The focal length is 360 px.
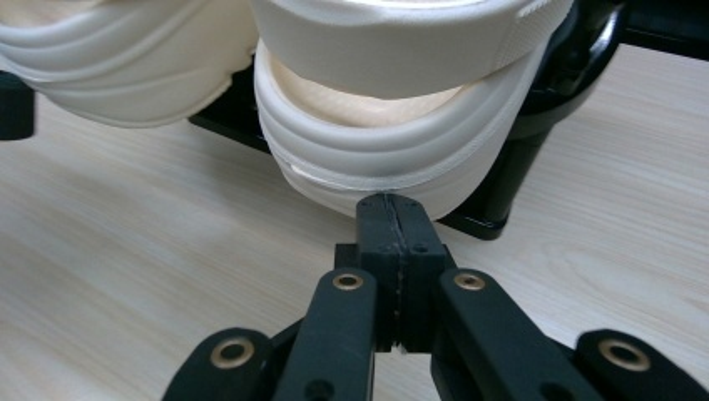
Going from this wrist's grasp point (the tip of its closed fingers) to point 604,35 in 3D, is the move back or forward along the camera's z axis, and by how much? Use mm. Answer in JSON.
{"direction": "forward", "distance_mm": 35}

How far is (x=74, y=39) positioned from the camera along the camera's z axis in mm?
120

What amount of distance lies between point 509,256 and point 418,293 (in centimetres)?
17.4

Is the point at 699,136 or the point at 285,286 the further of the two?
the point at 699,136

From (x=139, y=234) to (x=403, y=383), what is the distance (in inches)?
7.27

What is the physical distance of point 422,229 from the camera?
0.09 m

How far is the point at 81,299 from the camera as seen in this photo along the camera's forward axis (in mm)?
204

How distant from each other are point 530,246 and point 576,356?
0.645 feet

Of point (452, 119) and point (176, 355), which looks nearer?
point (452, 119)

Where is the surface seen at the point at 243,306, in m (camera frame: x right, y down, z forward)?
(-0.062, 0.060, 0.204)

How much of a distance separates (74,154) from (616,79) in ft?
1.65

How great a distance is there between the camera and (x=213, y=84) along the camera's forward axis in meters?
0.16

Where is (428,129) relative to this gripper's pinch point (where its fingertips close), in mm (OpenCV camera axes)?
(10, -24, -20)

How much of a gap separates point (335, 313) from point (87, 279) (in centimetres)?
21.5

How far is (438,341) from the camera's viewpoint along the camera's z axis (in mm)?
74

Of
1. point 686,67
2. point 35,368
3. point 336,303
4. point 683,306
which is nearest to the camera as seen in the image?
point 336,303

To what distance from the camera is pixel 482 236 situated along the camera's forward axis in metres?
0.23

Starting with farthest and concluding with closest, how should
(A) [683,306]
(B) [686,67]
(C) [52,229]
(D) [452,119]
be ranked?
(B) [686,67] → (C) [52,229] → (A) [683,306] → (D) [452,119]

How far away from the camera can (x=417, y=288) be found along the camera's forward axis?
0.08 m

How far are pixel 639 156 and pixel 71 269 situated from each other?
0.42 m

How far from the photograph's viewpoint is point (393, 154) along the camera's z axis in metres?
0.10

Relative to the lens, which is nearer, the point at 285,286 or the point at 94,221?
the point at 285,286

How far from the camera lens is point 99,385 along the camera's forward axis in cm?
17.6

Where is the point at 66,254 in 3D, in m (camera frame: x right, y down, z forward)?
(-0.177, 0.034, 0.222)

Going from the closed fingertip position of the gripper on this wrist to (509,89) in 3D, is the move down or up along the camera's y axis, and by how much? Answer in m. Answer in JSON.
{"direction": "up", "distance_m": 0.035}

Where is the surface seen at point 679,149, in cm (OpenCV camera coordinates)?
(27.4, -4.3, 30.4)

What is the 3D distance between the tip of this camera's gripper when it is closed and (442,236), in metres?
0.14
